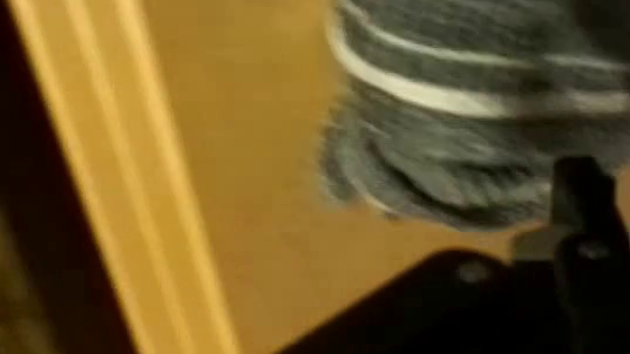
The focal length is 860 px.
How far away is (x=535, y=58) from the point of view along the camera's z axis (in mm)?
186

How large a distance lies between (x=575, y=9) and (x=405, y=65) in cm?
4.0

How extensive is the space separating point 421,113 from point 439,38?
1.8cm

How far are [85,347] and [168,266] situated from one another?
3.6 centimetres

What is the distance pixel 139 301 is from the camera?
219 mm

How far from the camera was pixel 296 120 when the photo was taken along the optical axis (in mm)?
205

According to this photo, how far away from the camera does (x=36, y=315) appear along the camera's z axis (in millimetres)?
199

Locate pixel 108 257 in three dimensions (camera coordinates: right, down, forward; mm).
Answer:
(-47, 19, 214)

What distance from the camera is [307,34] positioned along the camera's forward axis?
7.70 inches

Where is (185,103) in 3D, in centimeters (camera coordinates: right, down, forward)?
(-2.7, -1.6, 18.9)

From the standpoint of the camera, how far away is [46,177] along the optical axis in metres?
0.208

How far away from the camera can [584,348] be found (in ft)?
0.307

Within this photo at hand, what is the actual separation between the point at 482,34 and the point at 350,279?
0.277 feet

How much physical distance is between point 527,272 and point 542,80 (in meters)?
0.074

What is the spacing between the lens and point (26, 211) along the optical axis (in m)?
0.207

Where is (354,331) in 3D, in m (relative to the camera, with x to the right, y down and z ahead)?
(0.005, 0.019, 0.108)

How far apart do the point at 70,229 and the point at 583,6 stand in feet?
0.427

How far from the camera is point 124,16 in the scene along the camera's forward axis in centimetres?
17.7
